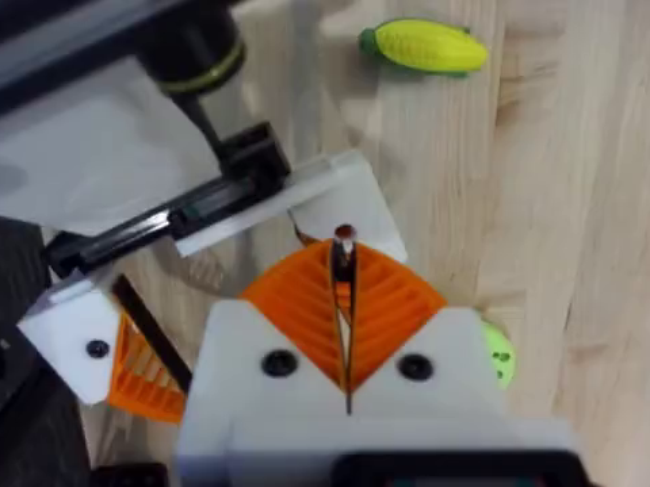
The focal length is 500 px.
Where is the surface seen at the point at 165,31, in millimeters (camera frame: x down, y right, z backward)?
(-33, -25, -77)

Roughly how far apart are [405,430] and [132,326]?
0.569 ft

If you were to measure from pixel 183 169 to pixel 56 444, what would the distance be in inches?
67.33

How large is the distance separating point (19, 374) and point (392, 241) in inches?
60.82

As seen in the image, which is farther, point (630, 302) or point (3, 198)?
point (630, 302)

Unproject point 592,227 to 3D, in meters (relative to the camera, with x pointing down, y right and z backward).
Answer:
(-0.013, 0.229, -0.418)

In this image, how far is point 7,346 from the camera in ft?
4.57

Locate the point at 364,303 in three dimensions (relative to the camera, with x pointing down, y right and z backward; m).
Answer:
(0.018, 0.012, -0.147)

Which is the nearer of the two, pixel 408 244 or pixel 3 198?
pixel 3 198

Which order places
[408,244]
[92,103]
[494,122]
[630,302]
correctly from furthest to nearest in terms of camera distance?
[630,302], [408,244], [494,122], [92,103]

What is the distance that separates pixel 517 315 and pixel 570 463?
37.8 cm

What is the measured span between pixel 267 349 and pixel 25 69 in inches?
3.18

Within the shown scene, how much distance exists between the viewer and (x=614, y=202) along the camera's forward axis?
1.349 feet

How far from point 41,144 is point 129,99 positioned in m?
0.02

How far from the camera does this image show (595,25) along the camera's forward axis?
35.9 centimetres

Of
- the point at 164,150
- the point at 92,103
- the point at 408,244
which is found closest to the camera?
the point at 92,103

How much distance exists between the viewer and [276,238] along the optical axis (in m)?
0.40

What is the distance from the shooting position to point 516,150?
0.39 meters

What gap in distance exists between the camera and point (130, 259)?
1.315ft

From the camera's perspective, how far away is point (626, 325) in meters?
0.46

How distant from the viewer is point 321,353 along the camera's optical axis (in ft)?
0.42

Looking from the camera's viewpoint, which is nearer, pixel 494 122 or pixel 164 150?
pixel 164 150

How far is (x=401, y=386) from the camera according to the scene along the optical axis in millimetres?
113
